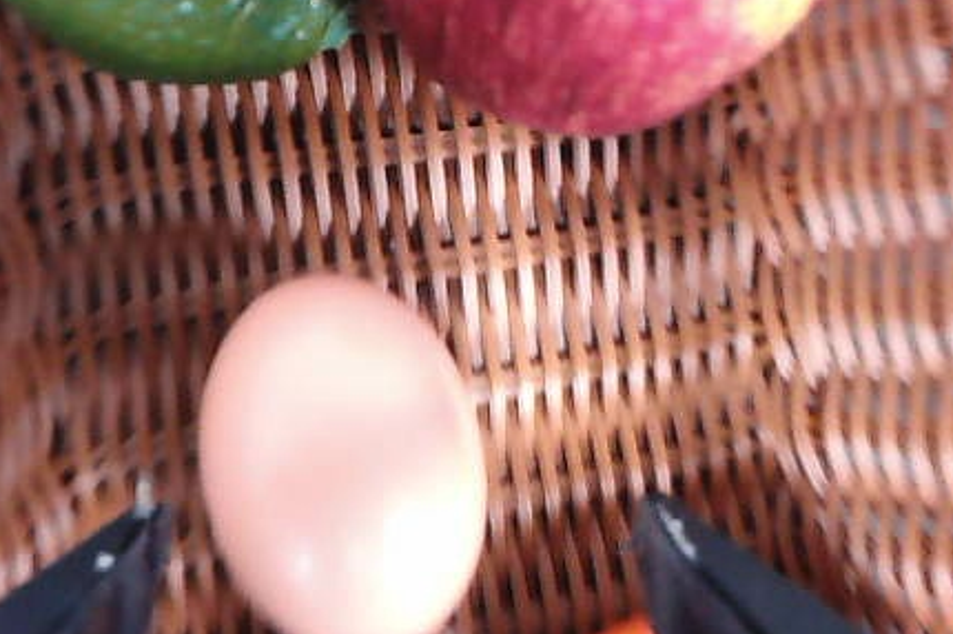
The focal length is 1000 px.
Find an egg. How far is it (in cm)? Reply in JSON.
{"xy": [342, 442], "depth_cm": 14.2}
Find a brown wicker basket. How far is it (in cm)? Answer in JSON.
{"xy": [794, 309], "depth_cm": 17.9}
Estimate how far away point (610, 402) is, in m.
0.184
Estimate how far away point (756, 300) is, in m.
0.185
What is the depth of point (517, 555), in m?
0.185
